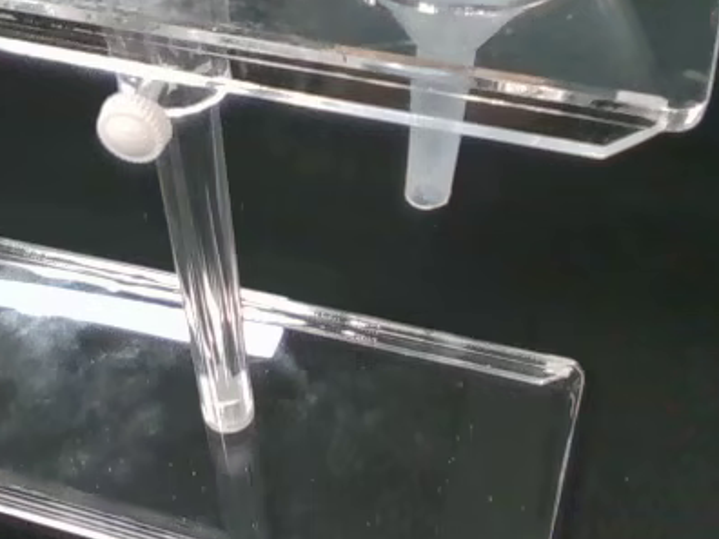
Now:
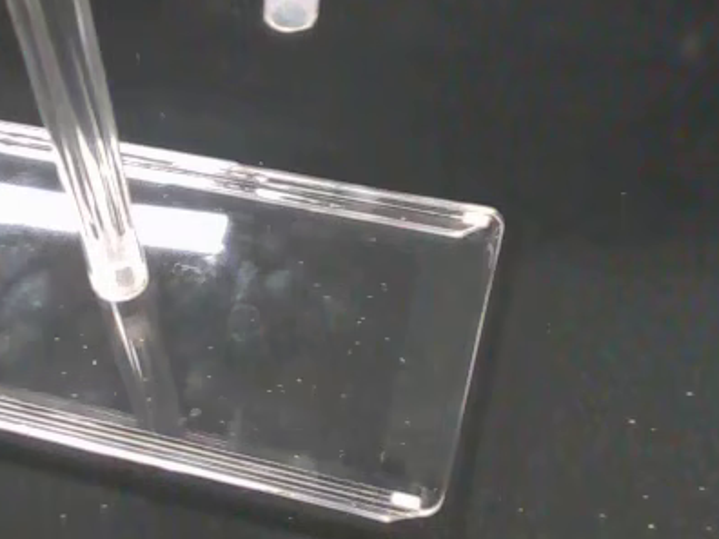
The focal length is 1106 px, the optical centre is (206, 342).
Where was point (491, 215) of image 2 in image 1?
[572, 366]
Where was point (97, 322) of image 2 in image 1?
[205, 450]
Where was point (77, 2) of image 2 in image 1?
[222, 185]
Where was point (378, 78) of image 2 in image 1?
[464, 234]
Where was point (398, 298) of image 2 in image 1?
[485, 440]
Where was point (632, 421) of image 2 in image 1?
out of view
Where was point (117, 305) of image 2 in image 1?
[225, 436]
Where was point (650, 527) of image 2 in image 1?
out of view
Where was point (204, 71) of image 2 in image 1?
[304, 222]
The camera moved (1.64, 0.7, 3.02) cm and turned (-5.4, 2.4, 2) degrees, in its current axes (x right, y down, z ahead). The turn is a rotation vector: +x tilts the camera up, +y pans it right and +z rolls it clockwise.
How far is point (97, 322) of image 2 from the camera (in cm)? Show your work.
In image 1: (205, 450)
Lens distortion: small
Without the rotation = (205, 450) rotated by (5.4, -2.4, -2) degrees = (161, 346)
Parallax in x = 161 − 97 = 64 px
Pixels from centre = 161 − 206 = -45 px
Depth = (focal length × move right − pixels from centre × move ahead) ÷ parallax = (1106 × 1.64 − (-45) × 3.02) ÷ 64 = (1813.84 − (-135.9)) ÷ 64 = 1949.74 ÷ 64 = 30.5 cm
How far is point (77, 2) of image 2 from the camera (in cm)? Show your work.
In image 1: (222, 185)
Lens distortion: small
Without the rotation = (222, 185) rotated by (5.4, -2.4, -2) degrees = (168, 77)
Parallax in x = 168 − 77 = 91 px
Pixels from centre = 168 − 206 = -38 px
Depth = (focal length × move right − pixels from centre × move ahead) ÷ parallax = (1106 × 1.64 − (-38) × 3.02) ÷ 91 = (1813.84 − (-114.76)) ÷ 91 = 1928.6 ÷ 91 = 21.2 cm
